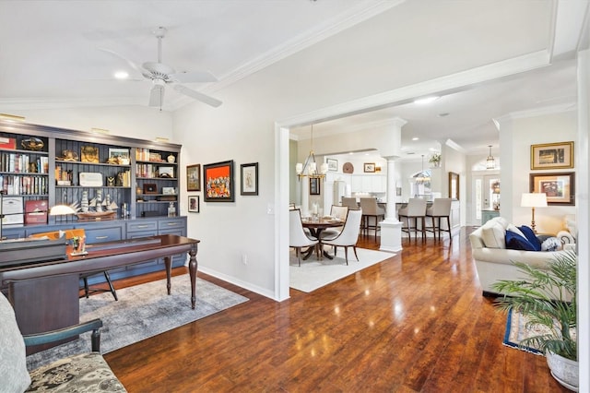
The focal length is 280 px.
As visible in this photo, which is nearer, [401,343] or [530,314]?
[530,314]

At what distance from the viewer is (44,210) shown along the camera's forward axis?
379 centimetres

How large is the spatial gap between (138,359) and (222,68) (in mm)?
3378

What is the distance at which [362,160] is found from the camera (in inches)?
446

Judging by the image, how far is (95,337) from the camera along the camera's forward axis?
1.53 meters

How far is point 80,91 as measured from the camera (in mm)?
3908

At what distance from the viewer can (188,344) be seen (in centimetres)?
241

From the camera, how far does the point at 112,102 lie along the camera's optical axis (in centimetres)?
446

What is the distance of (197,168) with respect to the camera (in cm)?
470

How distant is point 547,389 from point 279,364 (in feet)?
5.85

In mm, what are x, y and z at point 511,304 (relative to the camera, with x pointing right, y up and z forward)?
(1630, -817, 2135)

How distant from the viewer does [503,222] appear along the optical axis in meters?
4.42

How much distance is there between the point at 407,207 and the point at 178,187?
5.79 metres

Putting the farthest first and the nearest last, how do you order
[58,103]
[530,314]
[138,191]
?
[138,191] → [58,103] → [530,314]

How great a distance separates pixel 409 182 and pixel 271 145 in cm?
1074

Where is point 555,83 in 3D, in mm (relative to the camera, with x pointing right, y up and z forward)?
(3801, 1648, 4133)

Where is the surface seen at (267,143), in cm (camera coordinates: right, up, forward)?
(-34, 66, 354)

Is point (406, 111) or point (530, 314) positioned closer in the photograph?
point (530, 314)

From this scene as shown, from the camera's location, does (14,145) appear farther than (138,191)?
No

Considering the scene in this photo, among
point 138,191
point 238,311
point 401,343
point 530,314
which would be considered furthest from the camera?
point 138,191

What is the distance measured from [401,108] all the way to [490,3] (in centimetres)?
322

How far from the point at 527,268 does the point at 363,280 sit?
7.28 ft

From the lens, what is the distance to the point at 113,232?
4.16 m
